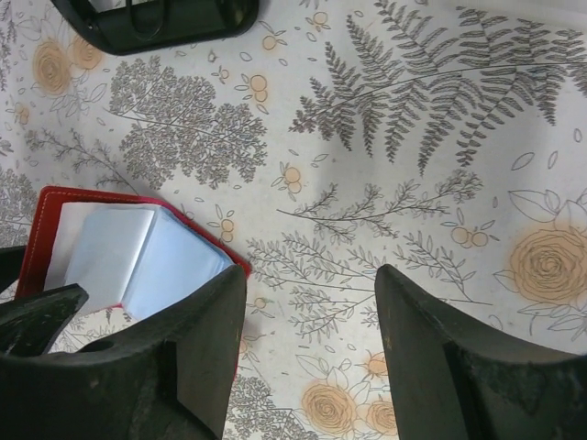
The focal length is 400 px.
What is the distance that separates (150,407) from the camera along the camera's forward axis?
0.064 m

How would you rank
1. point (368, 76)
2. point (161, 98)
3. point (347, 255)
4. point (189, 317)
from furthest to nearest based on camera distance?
point (161, 98) → point (347, 255) → point (368, 76) → point (189, 317)

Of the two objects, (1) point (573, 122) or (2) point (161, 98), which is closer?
(1) point (573, 122)

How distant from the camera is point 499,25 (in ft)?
0.620

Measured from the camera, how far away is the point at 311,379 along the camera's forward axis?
0.276 meters

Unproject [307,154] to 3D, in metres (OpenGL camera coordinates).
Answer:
(0.009, 0.040, -0.242)

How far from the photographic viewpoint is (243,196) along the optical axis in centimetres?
26.7

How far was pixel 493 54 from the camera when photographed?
19.2 cm

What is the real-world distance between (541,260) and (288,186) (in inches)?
5.88

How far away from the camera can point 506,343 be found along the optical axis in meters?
0.073

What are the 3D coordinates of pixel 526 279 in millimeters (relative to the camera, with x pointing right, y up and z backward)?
(126, -32, -207)

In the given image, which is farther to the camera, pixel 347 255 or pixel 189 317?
pixel 347 255

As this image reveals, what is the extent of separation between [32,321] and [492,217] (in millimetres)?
270

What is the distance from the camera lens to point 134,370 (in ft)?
0.194

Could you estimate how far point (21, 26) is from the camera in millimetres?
314

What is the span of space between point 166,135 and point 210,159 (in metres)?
0.039

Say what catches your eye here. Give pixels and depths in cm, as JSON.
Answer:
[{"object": "holder", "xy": [139, 252], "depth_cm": 29.8}]

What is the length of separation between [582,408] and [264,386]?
280 mm
